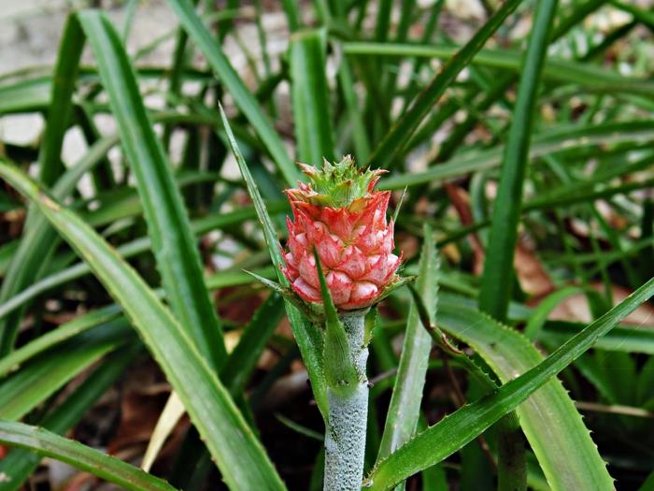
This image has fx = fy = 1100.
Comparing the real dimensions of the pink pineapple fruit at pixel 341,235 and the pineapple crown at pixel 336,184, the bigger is the pink pineapple fruit.
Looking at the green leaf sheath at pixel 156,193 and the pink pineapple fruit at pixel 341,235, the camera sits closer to the pink pineapple fruit.
